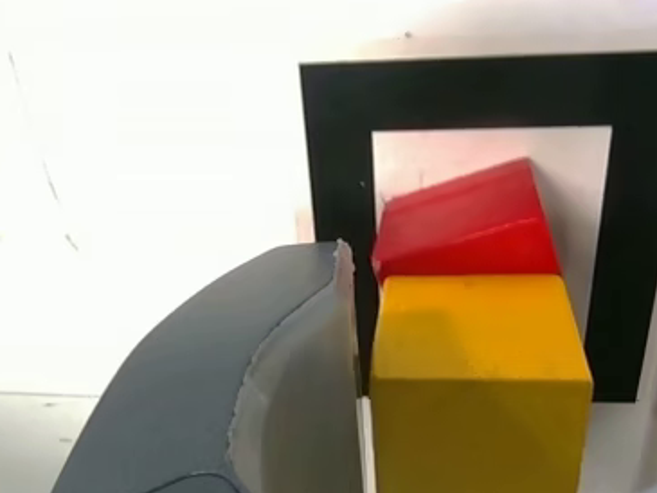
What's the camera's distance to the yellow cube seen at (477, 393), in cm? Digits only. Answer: 12.5
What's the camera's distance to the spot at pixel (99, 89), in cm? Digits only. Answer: 19.7
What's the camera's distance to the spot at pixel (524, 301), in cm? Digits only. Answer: 14.6
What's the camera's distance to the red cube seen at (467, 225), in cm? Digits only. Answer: 16.3
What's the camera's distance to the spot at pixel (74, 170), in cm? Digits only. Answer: 20.8
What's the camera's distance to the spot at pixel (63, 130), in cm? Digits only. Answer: 20.4
